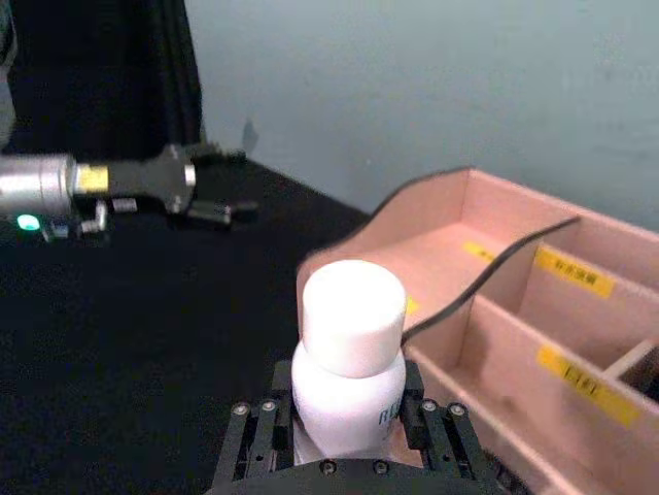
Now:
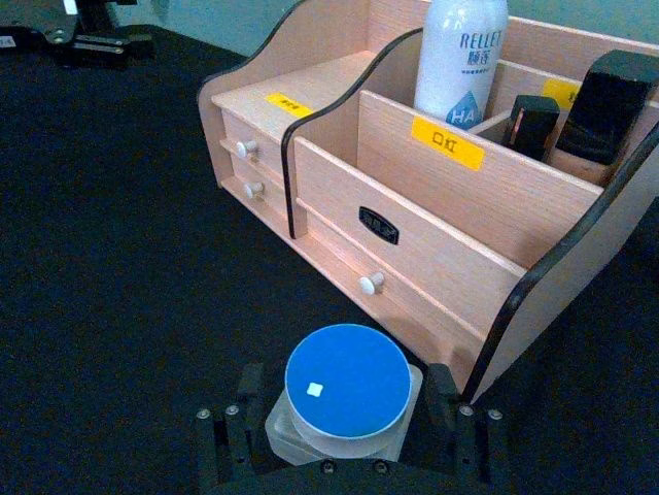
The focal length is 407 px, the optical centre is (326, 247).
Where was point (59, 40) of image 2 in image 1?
[176, 208]
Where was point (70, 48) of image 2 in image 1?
[185, 216]
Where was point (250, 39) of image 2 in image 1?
[331, 182]
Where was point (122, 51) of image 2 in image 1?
[229, 219]
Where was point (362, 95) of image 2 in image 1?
[477, 304]
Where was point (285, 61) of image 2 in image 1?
[383, 237]
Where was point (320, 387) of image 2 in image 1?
out of view
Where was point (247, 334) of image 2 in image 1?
out of view
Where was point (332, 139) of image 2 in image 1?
[440, 344]
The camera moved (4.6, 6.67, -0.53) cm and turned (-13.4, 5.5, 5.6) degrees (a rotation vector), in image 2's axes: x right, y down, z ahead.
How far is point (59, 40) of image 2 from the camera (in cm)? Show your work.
Match in image 1: (176, 208)
Lens distortion: small
Without the rotation = (176, 208) rotated by (13.4, -5.5, -5.6) degrees = (113, 123)
Disparity in y = 123 - 40 = 83 px
Pixels from centre = 123 - 247 = -124 px
Depth = (focal length · move down - pixels from centre · move ahead) / disparity = (407 · 6.67 - (-124) · (-0.53)) / 83 = (2714.69 - 65.72) / 83 = 2648.97 / 83 = 31.9 cm
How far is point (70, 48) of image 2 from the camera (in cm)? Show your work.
Match in image 1: (185, 216)
Lens distortion: small
Without the rotation = (185, 216) rotated by (13.4, -5.5, -5.6) degrees = (125, 131)
Disparity in y = 131 - 48 = 83 px
Pixels from centre = 131 - 247 = -116 px
Depth = (focal length · move down - pixels from centre · move ahead) / disparity = (407 · 6.67 - (-116) · (-0.53)) / 83 = (2714.69 - 61.48) / 83 = 2653.21 / 83 = 32.0 cm
